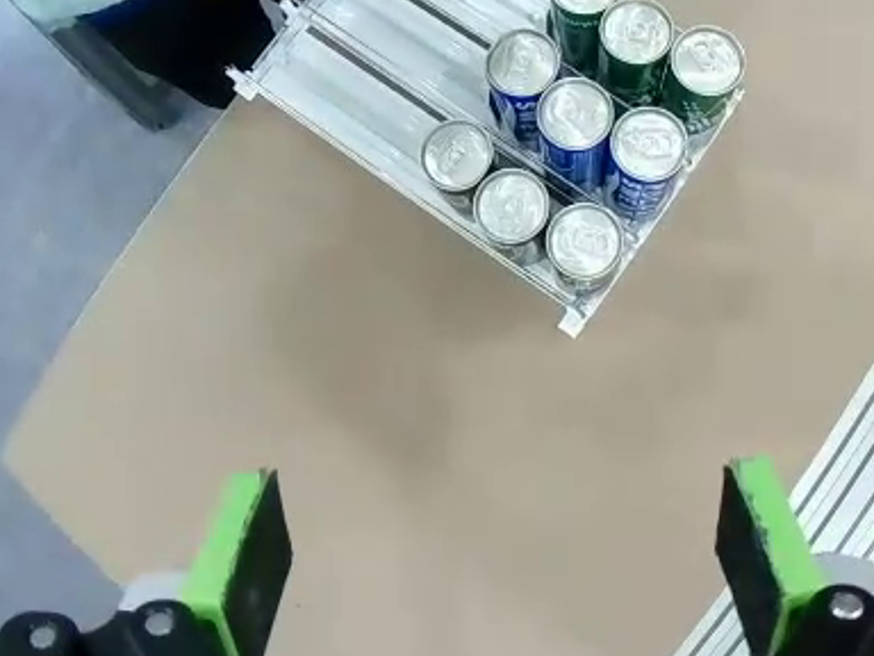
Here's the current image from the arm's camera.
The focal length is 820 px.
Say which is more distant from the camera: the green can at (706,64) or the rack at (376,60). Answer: rack
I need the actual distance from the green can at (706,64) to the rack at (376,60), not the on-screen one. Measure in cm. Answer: 30.6
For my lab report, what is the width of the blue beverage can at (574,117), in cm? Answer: 4.4
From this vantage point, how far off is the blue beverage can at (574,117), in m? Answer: 0.543
